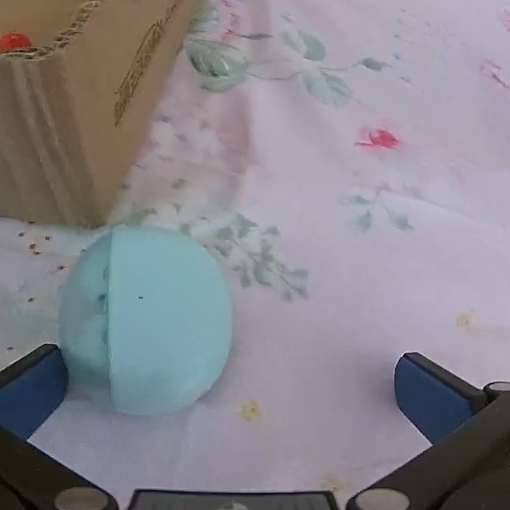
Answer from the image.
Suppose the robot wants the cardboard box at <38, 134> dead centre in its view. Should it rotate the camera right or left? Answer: left
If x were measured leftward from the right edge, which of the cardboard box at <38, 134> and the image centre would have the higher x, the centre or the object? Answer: the object
